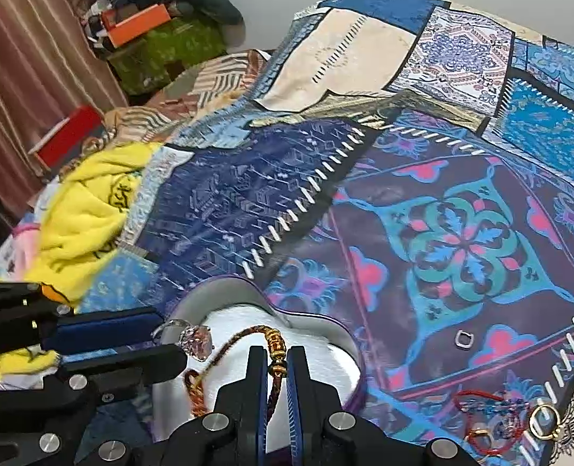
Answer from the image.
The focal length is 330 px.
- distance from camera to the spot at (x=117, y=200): 431 millimetres
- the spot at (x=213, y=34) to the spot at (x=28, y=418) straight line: 1781 millimetres
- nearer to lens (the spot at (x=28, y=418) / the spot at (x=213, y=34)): The spot at (x=28, y=418)
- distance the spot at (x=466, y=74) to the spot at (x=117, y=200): 560 millimetres
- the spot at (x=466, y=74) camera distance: 420 millimetres
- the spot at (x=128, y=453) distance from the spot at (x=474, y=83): 559 millimetres
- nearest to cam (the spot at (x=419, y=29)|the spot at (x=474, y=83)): The spot at (x=474, y=83)
